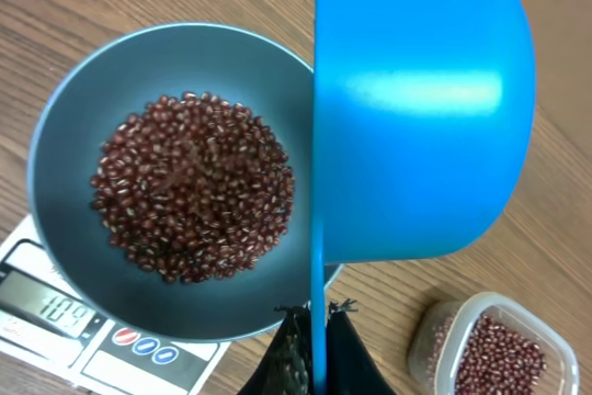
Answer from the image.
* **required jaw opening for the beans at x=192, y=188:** 119 millimeters
